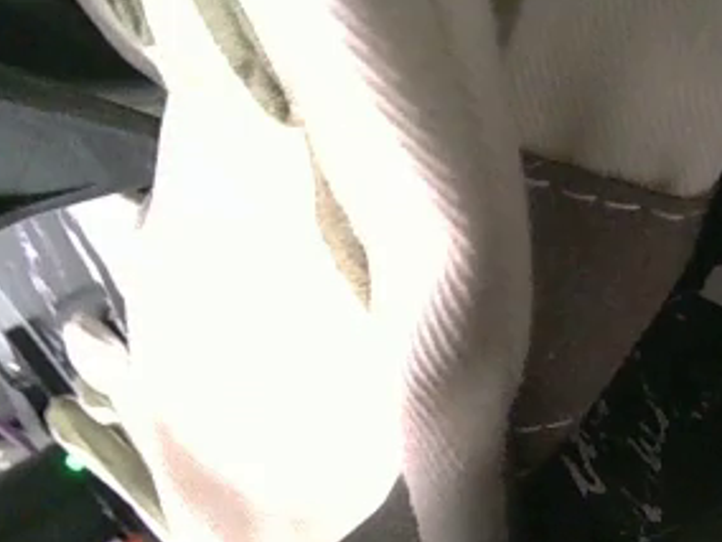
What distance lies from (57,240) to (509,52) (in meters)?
0.326

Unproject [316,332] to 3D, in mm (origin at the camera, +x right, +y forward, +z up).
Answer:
(-6, 156, -9)

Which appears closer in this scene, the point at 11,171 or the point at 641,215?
the point at 641,215

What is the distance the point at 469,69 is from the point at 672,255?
3.2cm

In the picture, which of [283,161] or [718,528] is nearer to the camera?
[718,528]

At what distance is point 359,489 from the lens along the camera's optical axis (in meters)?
0.168

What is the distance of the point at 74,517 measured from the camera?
51.9 cm

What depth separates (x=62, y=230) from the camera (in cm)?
36.5

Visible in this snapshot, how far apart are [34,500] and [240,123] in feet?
1.370

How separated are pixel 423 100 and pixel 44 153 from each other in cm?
12.1

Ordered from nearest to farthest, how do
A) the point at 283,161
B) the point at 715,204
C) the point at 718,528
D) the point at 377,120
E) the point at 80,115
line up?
the point at 377,120, the point at 715,204, the point at 718,528, the point at 283,161, the point at 80,115

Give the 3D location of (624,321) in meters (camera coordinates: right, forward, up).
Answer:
(0.027, 0.099, -0.005)

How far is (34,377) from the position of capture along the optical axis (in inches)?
22.80

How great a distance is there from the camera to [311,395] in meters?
0.167

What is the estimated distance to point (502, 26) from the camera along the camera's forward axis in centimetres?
7.8

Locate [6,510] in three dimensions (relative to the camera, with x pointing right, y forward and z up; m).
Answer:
(-0.171, 0.511, -0.117)

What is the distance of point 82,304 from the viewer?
401 millimetres

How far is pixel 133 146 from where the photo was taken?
0.583 feet

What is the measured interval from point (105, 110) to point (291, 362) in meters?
0.052

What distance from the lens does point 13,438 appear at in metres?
0.614

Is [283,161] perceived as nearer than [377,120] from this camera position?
No

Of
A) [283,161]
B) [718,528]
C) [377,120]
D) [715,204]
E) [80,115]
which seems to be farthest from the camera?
[80,115]
